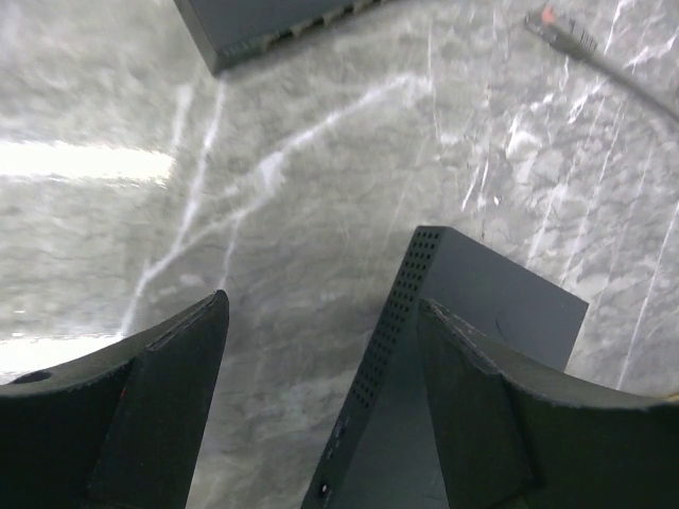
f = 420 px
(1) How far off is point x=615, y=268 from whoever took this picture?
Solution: 10.1 inches
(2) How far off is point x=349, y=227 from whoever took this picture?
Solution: 7.5 inches
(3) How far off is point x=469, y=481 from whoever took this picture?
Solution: 3.6 inches
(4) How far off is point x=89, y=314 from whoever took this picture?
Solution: 6.2 inches
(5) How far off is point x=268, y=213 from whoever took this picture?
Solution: 7.0 inches
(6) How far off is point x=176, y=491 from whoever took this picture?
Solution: 4.1 inches
